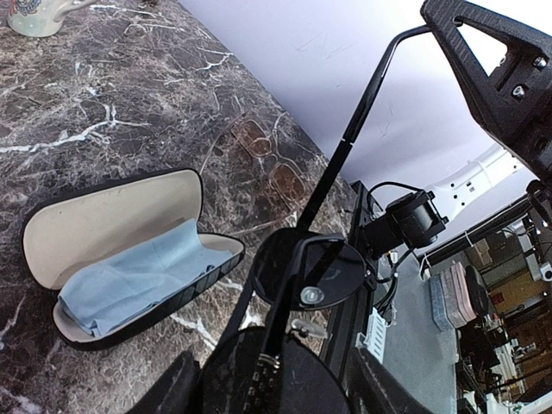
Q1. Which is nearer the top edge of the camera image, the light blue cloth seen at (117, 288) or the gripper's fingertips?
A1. the light blue cloth seen at (117, 288)

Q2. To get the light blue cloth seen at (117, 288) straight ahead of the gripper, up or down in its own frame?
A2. down

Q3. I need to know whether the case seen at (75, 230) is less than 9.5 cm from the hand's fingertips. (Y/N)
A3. N

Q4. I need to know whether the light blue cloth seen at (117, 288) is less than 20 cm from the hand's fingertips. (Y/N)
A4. Y

